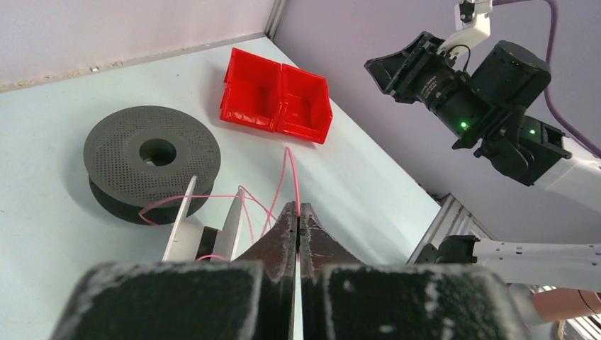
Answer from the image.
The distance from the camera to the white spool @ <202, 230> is 37.9 cm.
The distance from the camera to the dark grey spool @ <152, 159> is 51.4 cm.
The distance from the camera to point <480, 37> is 38.6 cm.
